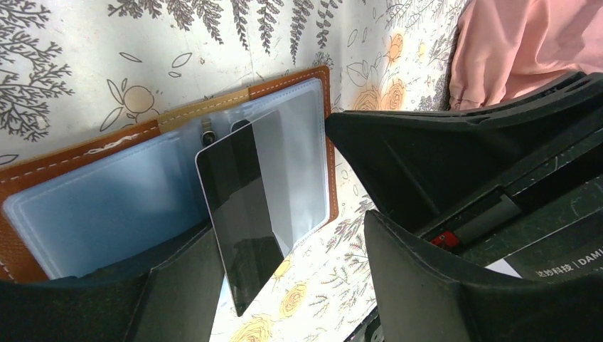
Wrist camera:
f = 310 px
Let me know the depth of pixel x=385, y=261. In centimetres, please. 11.2cm
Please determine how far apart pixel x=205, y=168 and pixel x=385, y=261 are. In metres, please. 0.074m
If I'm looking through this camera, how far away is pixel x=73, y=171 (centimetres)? 9.7cm
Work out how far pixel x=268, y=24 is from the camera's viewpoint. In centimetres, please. 13.8cm
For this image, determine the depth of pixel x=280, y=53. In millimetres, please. 148mm
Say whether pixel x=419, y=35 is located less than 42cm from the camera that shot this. Yes
